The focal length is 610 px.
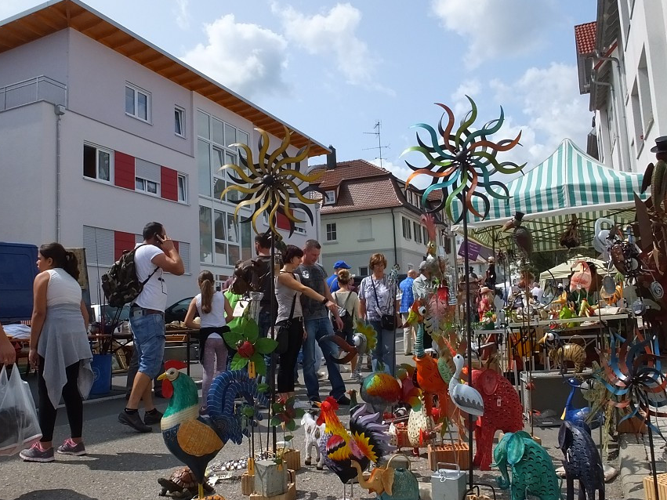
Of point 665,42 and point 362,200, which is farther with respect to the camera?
point 362,200

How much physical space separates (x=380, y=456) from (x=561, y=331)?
3.44 m

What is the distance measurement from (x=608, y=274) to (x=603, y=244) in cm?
147

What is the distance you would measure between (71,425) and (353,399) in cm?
246

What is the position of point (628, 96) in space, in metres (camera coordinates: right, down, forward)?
(7.67, -4.00, 15.87)

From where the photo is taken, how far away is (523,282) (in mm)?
7890

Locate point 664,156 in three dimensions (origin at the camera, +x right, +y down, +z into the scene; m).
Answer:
(1.90, -0.54, 3.48)

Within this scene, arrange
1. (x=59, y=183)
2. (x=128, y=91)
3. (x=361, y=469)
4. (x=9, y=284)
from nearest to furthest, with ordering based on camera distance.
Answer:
(x=361, y=469)
(x=9, y=284)
(x=59, y=183)
(x=128, y=91)

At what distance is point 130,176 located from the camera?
20.8 m

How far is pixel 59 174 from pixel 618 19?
54.7 feet

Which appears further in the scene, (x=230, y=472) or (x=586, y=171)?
(x=586, y=171)

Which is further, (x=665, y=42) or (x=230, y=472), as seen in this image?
(x=665, y=42)

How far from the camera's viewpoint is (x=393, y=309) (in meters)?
7.65

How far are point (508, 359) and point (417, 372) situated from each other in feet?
9.21

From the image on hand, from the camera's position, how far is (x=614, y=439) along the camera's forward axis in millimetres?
4354

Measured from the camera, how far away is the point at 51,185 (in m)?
17.8

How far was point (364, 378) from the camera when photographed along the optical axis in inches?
168

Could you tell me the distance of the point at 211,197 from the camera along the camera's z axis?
24990 millimetres

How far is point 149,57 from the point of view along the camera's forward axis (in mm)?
22077

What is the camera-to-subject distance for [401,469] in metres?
3.06

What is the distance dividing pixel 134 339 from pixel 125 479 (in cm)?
155

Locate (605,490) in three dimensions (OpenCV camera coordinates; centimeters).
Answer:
(161, 142, 352)

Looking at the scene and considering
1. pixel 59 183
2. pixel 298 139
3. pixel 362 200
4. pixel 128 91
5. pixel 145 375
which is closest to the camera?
pixel 145 375
